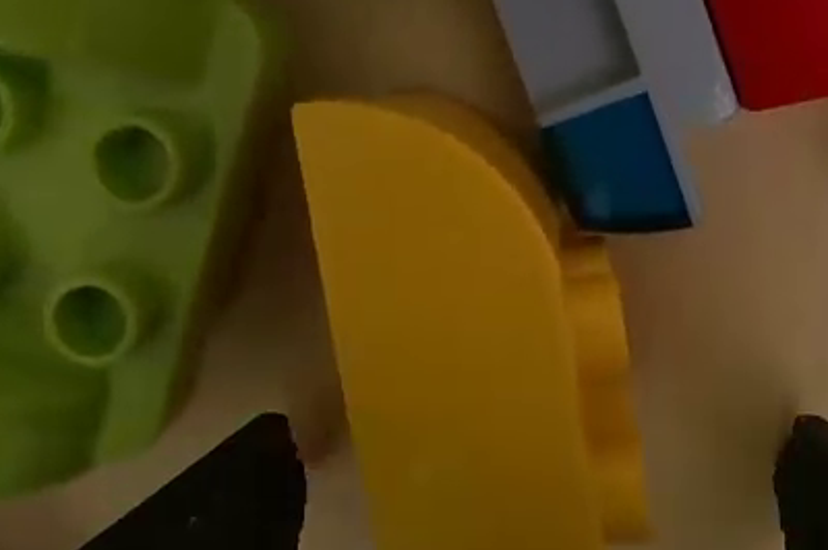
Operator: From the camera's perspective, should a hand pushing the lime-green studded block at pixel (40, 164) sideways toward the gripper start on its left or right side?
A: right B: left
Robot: B: left
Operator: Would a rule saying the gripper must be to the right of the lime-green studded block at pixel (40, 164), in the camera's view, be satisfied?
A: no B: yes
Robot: B: yes
